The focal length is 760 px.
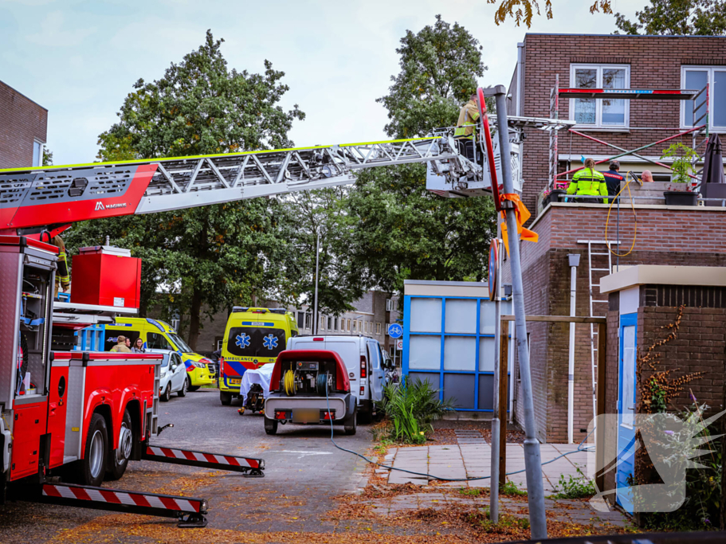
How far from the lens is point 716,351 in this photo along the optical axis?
267 inches

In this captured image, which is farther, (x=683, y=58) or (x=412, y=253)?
(x=412, y=253)

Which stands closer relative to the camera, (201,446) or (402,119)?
(201,446)

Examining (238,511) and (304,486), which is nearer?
(238,511)

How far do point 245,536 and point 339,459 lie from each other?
5.07 metres

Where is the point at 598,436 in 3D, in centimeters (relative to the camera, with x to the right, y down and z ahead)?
(257, 180, 829)

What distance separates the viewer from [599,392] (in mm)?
8293

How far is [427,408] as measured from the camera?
14.8 metres

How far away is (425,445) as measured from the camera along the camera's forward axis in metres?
12.8

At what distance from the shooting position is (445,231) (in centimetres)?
3065

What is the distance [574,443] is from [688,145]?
9.94 m

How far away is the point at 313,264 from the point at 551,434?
1440 inches

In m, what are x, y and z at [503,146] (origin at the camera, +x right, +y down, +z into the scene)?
(0.97, -0.87, 5.26)

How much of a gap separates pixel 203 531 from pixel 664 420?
4169 mm

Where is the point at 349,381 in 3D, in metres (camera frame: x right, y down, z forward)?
(-0.28, 2.23, 15.44)

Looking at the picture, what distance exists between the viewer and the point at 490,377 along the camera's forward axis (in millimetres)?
17051

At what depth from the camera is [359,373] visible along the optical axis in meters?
16.3

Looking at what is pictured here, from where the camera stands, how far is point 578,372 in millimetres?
13045

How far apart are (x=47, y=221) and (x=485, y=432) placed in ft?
29.6

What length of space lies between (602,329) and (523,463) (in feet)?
10.6

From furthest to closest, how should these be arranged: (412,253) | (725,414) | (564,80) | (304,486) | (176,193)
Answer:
(412,253)
(564,80)
(176,193)
(304,486)
(725,414)

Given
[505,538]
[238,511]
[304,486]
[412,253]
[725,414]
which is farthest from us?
[412,253]

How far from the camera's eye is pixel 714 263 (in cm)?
1278
